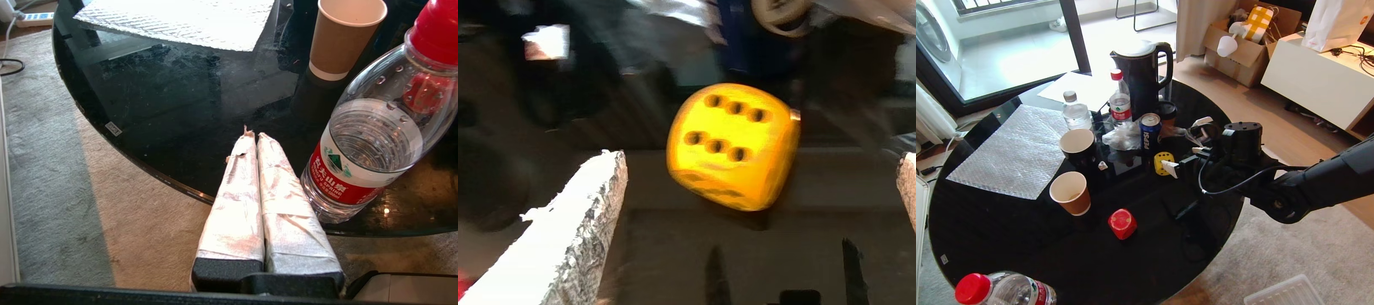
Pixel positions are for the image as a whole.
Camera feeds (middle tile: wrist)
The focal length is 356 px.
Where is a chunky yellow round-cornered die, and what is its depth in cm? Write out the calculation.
Location: (732, 145)
Opposite edges: (709, 200), (755, 88)
Size in pixels = √((755 - 709)² + (200 - 88)²) = 121 px
True size ≈ 6.0 cm
Distance = focal length · true size / size in pixels = 356 · 6.0 / 121 = 17.7 cm
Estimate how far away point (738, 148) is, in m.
0.17
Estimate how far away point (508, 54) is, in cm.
28.2
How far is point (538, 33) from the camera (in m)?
0.27
